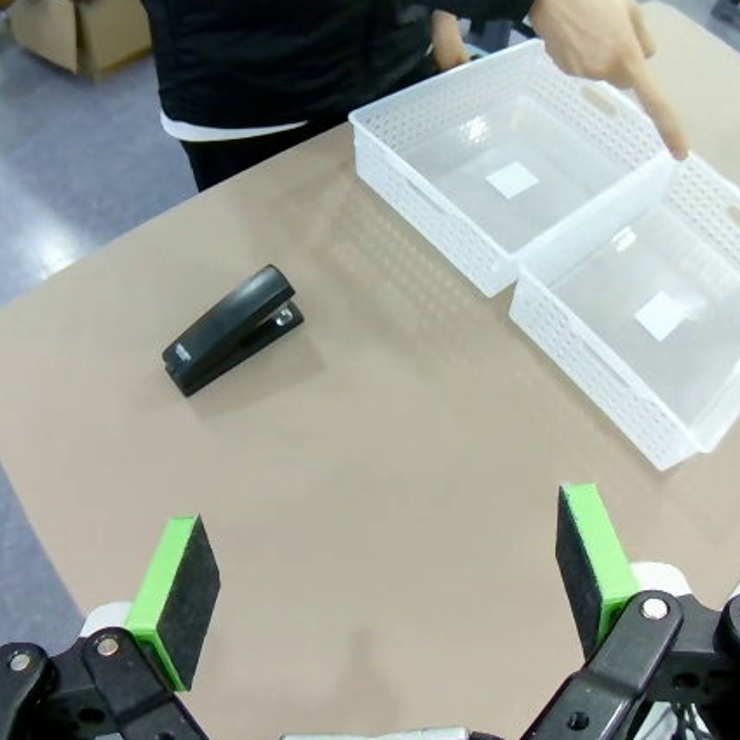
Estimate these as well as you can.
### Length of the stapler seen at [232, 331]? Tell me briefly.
Judging from the image, the stapler seen at [232, 331] is about 11.6 centimeters long.

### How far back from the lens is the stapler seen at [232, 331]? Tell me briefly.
The depth of the stapler seen at [232, 331] is 47.4 centimeters.

